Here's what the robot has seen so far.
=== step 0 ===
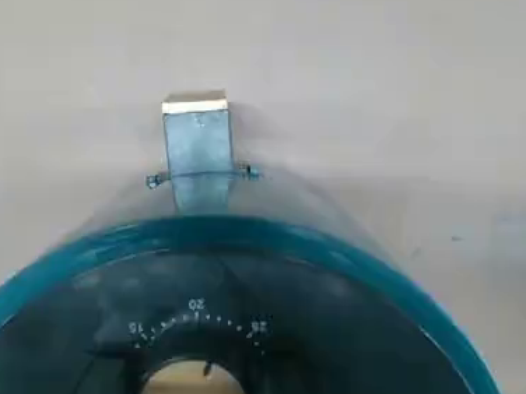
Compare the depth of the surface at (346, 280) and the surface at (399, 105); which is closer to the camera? the surface at (346, 280)
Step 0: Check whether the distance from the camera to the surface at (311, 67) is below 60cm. yes
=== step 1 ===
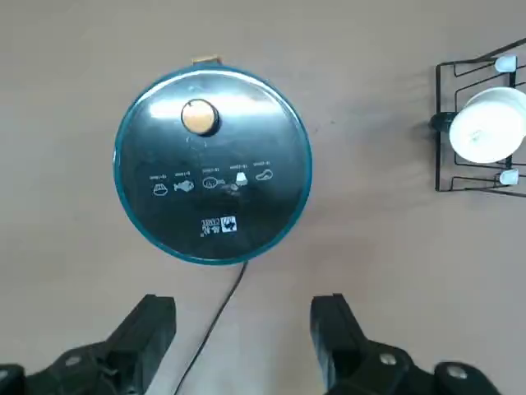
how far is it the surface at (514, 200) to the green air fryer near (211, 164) 58.8cm
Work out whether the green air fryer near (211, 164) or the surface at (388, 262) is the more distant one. the surface at (388, 262)
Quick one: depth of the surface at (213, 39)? 55.6cm
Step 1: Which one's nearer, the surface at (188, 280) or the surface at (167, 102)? the surface at (167, 102)
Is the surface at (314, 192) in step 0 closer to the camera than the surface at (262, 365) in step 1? yes
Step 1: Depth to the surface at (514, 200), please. 59.4cm
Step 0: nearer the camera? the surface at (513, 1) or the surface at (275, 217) the surface at (275, 217)
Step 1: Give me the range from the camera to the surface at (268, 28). 55.2cm
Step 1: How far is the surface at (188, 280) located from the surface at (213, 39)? 45.3cm
